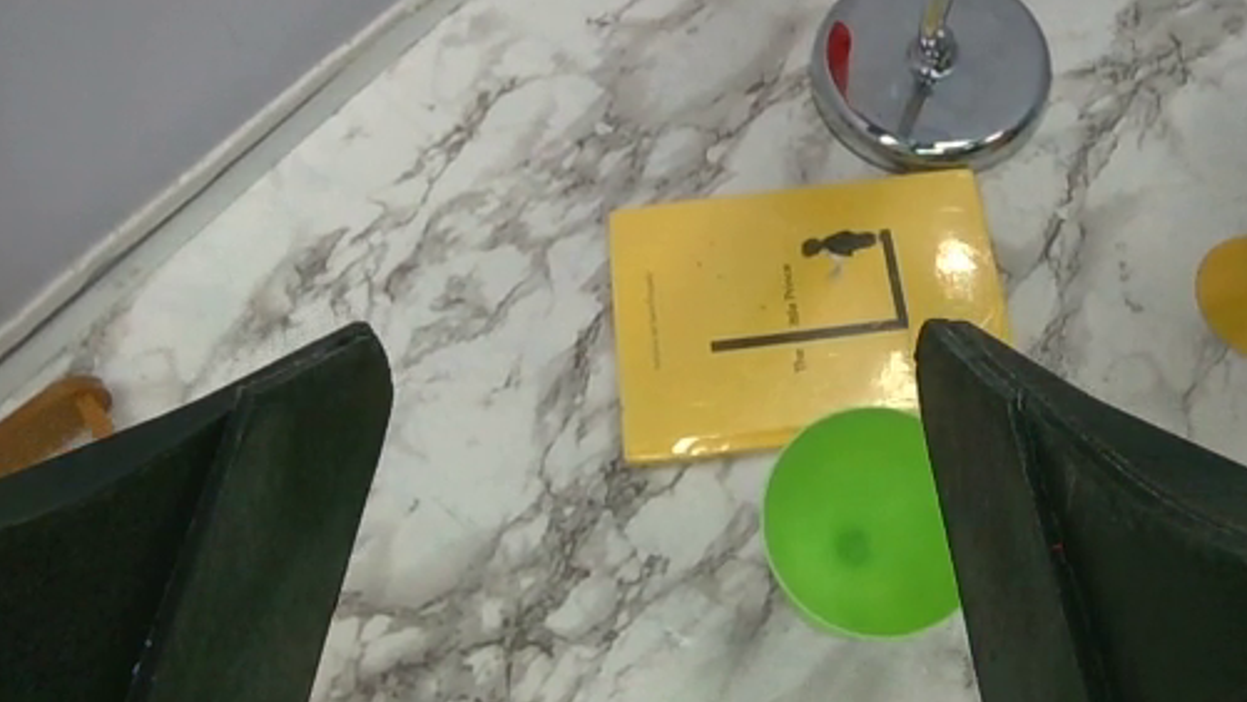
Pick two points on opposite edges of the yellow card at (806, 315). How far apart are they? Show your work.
Physical size ≈ 21.4 cm
Edges: (618, 338), (1001, 292)
Size in the image = √((1001 - 618)² + (338 - 292)²) = 386 px
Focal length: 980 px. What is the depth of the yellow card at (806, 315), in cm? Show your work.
Depth = focal length × physical size / size in the image = 980 × 21.4 / 386 = 54.3 cm
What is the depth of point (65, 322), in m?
0.592
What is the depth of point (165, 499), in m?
0.087
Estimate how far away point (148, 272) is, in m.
0.599
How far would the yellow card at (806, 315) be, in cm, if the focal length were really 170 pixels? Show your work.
Depth = focal length × physical size / size in the image = 170 × 21.4 / 386 = 9.4 cm
